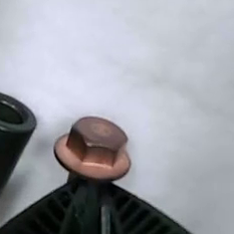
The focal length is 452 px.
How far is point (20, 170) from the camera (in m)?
0.128
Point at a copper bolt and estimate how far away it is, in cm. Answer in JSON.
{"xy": [93, 149], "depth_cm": 11.4}
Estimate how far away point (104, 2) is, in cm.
10.9
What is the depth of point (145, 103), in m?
0.120
